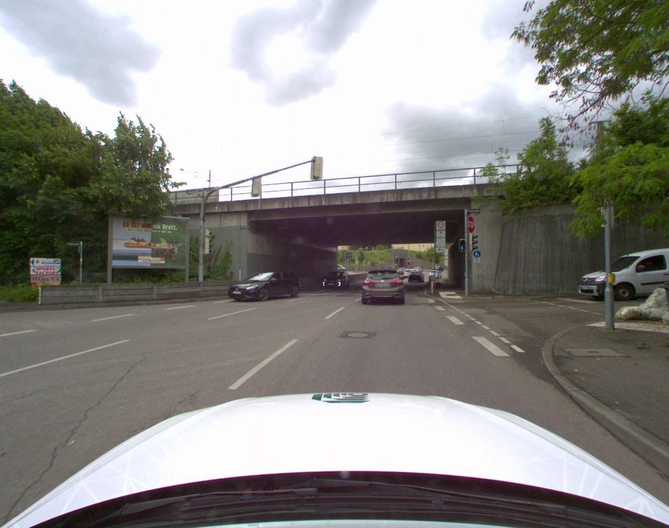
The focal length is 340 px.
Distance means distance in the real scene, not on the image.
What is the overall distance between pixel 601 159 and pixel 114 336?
10184 mm

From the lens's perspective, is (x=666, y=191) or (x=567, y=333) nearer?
(x=666, y=191)

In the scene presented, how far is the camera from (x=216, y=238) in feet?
79.9

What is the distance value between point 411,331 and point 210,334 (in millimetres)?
4570

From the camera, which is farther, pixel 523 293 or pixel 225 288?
pixel 225 288

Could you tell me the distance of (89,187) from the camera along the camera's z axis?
18392 millimetres

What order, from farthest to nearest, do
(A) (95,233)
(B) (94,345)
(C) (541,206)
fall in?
(A) (95,233) → (C) (541,206) → (B) (94,345)

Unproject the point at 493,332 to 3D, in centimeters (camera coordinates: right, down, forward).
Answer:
(360, 151, 775)

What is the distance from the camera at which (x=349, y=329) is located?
8.35m

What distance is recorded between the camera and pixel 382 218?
23.8m

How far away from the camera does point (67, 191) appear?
54.9 ft

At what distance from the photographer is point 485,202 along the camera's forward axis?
64.8 ft

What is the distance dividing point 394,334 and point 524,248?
12634 millimetres

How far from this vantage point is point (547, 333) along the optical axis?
7.52 m

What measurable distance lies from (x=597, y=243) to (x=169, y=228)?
21417 mm

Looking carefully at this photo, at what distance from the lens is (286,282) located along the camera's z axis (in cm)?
1790

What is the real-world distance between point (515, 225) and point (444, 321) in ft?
37.3

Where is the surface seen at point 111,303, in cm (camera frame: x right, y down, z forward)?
(-965, 169, 1494)

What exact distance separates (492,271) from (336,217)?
1012 centimetres

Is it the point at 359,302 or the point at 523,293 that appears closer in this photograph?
the point at 359,302

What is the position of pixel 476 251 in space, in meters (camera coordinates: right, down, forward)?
(8.20, -0.69, 19.79)

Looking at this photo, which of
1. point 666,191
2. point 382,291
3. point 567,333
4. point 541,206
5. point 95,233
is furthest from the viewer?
point 95,233

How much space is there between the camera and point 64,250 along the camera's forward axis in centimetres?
1998
